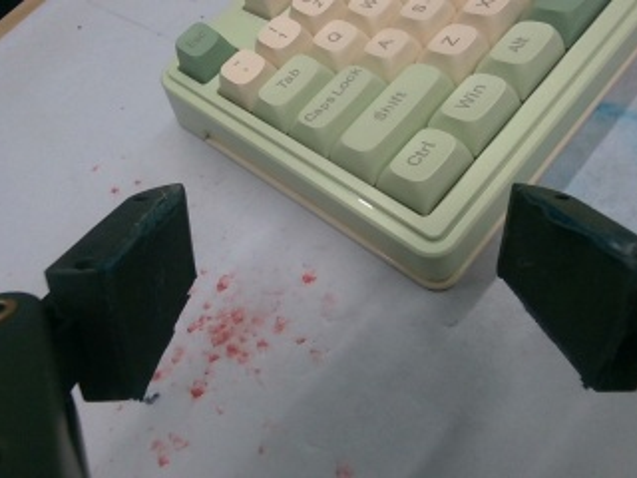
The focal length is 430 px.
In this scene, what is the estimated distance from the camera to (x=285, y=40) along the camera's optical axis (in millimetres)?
153

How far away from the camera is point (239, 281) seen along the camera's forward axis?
152 millimetres

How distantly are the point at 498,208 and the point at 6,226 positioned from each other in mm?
220

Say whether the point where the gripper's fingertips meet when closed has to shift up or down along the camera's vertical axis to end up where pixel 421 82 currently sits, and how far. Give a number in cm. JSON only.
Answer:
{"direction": "up", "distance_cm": 4.2}

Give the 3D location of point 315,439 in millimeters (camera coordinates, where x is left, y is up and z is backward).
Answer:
(1, -55, -119)

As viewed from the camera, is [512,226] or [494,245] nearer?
[512,226]

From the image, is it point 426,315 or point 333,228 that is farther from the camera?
point 333,228

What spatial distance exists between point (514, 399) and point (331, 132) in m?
0.090

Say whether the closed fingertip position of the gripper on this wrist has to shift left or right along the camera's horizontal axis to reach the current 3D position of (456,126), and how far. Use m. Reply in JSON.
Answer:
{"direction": "right", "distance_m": 0.032}

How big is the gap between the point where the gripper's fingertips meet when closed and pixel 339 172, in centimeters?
2.8

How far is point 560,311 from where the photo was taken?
0.083 metres

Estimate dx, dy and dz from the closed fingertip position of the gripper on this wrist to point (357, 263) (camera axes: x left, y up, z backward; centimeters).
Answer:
(-0.6, -1.3, -3.4)

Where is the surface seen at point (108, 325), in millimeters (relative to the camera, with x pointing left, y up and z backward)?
(35, -14, -72)

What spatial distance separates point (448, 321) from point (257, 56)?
110 mm

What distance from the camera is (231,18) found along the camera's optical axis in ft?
0.588

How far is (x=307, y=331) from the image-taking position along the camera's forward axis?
0.135 meters

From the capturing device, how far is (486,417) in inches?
4.27

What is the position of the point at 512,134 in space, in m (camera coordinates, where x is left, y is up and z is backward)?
(-0.054, 0.029, -0.120)

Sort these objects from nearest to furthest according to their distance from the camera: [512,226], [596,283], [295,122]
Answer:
[596,283]
[512,226]
[295,122]

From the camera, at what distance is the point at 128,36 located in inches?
10.39

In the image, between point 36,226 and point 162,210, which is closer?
point 162,210

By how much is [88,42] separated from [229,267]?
216 mm

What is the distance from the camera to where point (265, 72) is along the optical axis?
0.496ft

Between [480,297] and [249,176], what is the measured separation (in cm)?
10.0

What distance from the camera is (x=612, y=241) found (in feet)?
0.239

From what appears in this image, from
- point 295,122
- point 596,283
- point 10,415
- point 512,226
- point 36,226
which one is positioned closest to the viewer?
point 10,415

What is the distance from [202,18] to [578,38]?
0.648ft
